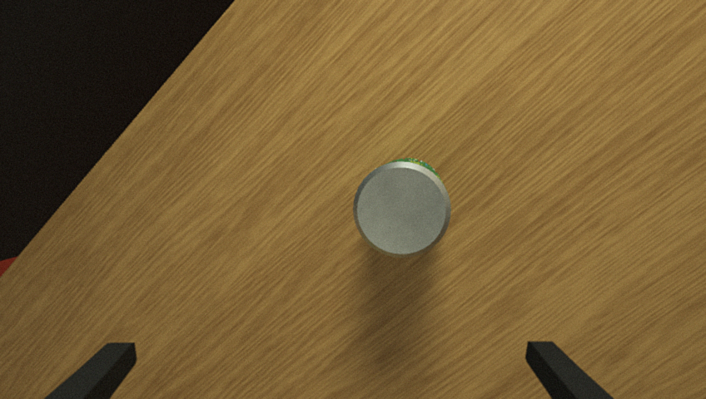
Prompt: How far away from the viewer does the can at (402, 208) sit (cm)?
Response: 29.0 centimetres

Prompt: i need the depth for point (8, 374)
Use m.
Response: 0.529 metres

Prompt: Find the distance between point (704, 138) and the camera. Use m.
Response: 0.343 metres

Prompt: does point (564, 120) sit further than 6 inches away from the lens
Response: yep

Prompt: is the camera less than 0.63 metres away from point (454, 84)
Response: yep

